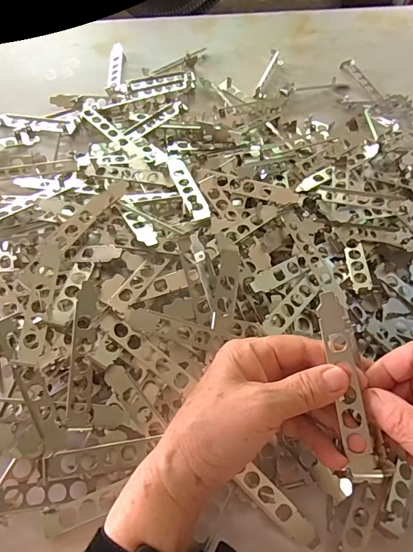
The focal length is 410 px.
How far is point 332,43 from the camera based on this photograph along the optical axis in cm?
68.5

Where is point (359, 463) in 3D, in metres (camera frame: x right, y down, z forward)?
(0.099, 0.121, 0.265)

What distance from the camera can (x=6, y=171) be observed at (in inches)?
18.89

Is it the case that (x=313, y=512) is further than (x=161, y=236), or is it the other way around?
(x=161, y=236)

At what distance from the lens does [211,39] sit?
667 mm

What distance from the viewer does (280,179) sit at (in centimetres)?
47.1

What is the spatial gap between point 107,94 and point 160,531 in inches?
21.04

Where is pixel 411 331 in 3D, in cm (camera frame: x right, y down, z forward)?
(20.1, 5.4, 40.1)

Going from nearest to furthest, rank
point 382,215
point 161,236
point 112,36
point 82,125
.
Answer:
point 161,236
point 382,215
point 82,125
point 112,36

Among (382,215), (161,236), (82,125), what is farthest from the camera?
(82,125)

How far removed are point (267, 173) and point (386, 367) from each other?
0.27 m

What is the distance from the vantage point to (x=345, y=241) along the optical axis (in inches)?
16.92

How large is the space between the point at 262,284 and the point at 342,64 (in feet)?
1.53

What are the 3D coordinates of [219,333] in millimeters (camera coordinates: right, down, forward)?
(10, 48, 342)

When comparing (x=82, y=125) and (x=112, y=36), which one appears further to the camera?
(x=112, y=36)

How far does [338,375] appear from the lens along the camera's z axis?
273 mm

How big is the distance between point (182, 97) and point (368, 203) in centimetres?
30.3

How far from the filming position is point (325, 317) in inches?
11.22

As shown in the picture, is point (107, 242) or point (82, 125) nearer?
point (107, 242)

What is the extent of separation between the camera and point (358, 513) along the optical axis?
31.4 cm

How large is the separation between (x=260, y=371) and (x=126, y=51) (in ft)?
1.86

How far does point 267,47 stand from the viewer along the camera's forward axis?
2.166ft

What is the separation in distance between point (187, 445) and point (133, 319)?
130 millimetres
